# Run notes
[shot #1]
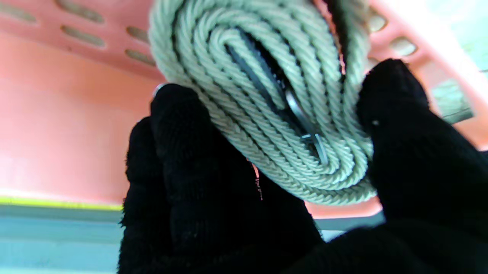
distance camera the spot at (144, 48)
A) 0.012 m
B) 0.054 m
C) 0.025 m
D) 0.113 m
D
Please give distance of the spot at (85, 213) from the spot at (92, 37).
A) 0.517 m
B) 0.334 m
B
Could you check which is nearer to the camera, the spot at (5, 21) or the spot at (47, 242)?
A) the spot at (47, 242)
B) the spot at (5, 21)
B
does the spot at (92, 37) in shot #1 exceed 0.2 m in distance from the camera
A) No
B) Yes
A
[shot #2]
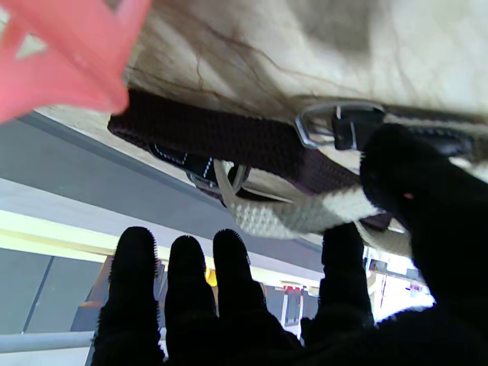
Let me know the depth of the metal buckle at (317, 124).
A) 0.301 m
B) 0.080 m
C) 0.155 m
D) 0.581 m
C
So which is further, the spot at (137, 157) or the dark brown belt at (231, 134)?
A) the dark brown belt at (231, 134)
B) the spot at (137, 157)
B
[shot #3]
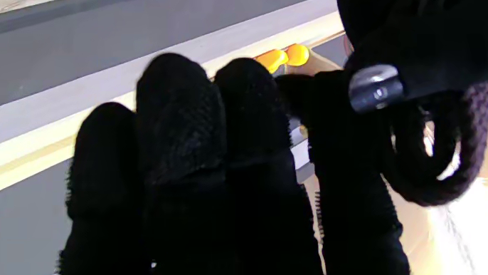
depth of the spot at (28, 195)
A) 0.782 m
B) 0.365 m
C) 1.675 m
B
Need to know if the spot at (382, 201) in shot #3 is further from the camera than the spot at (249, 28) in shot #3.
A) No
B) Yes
A
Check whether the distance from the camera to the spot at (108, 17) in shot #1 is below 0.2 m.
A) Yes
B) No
A
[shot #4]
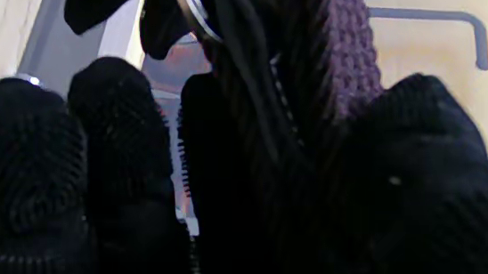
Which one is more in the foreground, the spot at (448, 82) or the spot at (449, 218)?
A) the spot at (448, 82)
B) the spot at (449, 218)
B
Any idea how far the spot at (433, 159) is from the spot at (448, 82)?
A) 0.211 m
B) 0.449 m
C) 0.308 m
B
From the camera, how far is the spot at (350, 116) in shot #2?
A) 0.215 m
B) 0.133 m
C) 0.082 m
B
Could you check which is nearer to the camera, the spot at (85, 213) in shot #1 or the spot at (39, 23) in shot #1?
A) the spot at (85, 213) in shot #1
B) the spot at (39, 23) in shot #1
B
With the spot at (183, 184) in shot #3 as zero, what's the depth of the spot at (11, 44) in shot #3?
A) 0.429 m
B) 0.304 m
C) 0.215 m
B
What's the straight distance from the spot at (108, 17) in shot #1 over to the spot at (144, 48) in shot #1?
0.020 m
